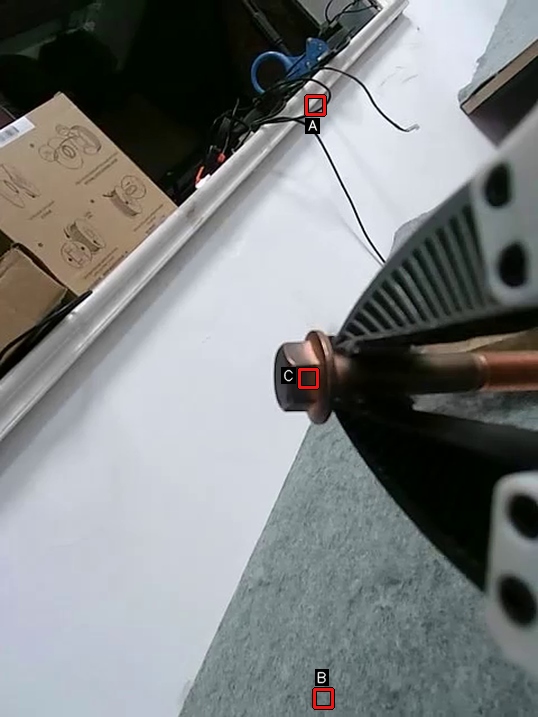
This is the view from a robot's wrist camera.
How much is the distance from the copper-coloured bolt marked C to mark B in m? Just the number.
0.272
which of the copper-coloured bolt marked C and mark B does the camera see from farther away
mark B
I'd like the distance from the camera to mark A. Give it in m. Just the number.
0.833
